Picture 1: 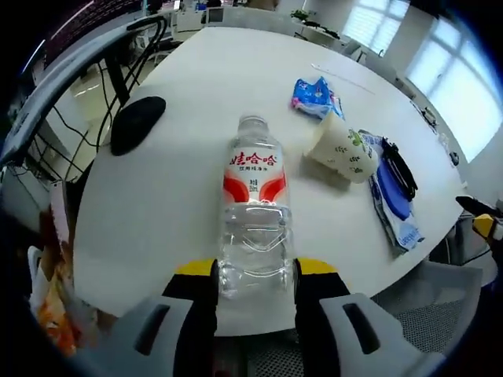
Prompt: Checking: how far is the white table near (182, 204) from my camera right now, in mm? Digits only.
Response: 148

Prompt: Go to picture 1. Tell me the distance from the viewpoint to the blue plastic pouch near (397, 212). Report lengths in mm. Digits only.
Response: 183

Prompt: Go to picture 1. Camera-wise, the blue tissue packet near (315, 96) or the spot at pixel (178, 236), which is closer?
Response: spot at pixel (178, 236)

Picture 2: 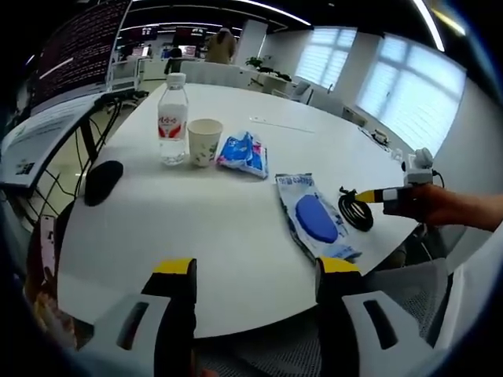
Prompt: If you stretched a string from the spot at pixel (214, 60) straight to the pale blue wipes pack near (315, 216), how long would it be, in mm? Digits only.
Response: 2783

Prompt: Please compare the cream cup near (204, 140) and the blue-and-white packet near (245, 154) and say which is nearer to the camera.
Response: cream cup

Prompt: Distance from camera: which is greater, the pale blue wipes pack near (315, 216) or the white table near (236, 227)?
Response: pale blue wipes pack

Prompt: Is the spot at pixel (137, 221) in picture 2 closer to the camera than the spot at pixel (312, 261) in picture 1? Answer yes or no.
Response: no

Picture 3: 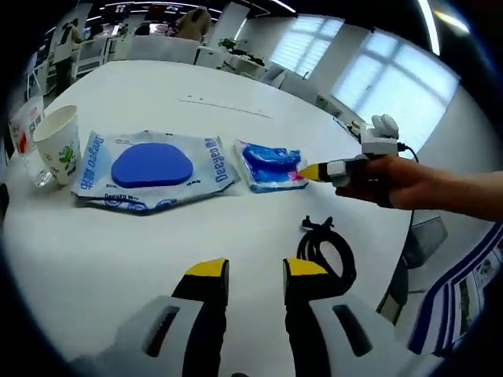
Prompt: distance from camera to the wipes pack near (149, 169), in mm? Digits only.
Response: 168

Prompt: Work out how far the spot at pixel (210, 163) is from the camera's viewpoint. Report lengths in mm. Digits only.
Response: 218

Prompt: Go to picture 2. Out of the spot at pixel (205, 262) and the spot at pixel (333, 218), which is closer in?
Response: spot at pixel (205, 262)

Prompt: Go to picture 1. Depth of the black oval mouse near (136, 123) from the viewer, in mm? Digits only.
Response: 159

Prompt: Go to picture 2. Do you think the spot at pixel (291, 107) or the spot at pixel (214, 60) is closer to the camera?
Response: spot at pixel (291, 107)

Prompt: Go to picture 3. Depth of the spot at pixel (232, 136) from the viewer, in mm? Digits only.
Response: 316

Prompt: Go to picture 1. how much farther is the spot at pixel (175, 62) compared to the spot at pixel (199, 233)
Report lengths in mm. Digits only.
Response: 150

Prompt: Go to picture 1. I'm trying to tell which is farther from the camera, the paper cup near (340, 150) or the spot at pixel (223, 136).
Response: spot at pixel (223, 136)

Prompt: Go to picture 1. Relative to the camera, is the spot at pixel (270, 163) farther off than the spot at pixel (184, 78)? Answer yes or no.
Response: no

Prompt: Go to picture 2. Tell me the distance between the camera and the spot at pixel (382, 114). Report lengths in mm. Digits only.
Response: 1875

